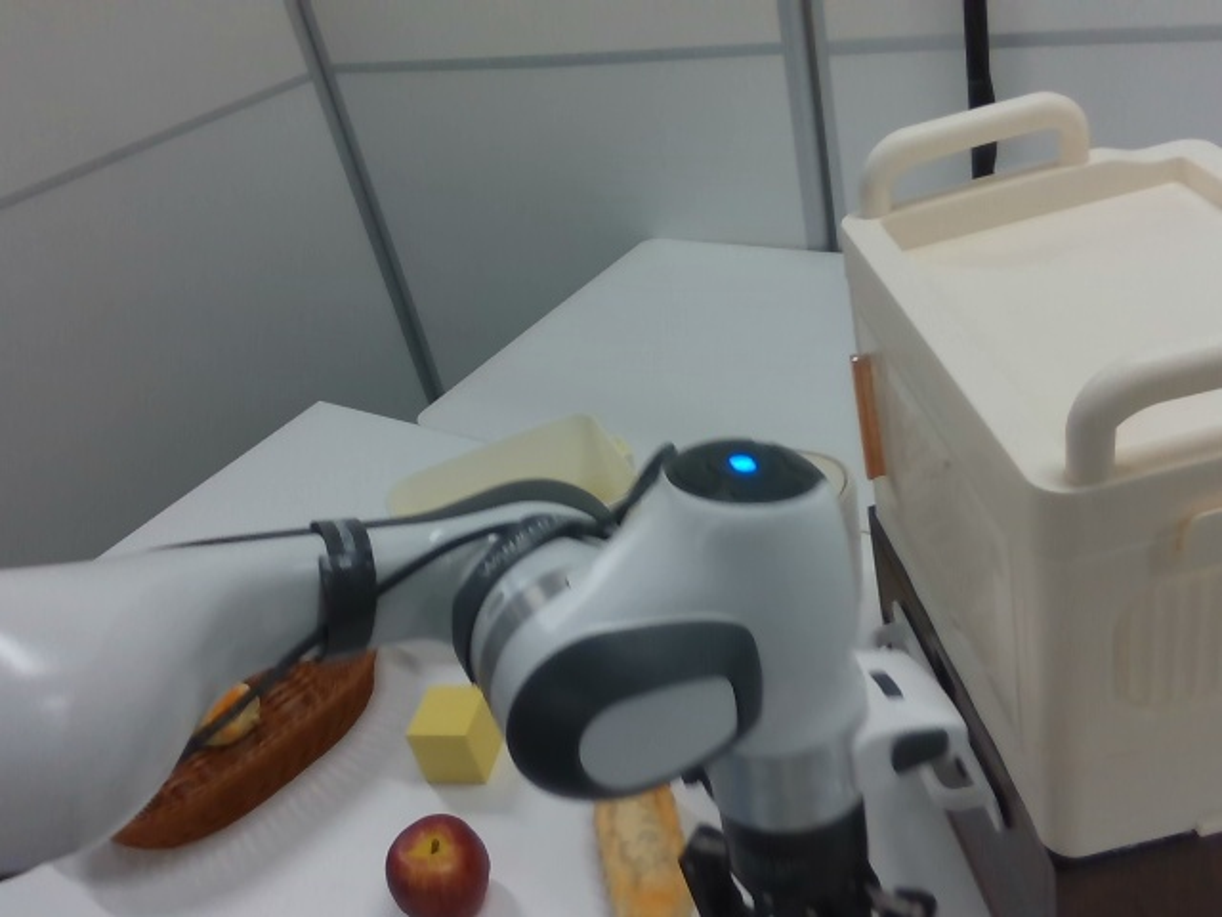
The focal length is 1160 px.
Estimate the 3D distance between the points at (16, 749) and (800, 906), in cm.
40.7
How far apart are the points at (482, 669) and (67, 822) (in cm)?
17.5
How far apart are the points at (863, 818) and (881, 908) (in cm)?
5.1
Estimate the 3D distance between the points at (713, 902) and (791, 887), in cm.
9.4
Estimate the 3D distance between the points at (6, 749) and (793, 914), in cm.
41.4
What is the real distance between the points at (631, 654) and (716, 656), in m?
0.04
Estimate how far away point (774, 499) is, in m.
0.48
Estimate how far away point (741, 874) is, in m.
0.60
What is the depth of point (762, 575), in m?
0.48
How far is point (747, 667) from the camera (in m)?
0.49
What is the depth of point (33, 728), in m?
0.39
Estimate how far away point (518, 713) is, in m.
0.48
